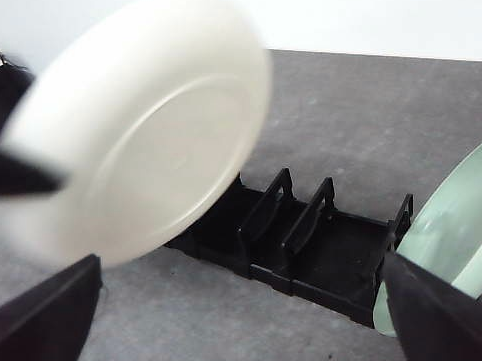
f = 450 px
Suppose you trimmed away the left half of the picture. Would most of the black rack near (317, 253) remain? yes
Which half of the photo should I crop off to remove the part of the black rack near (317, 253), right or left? right
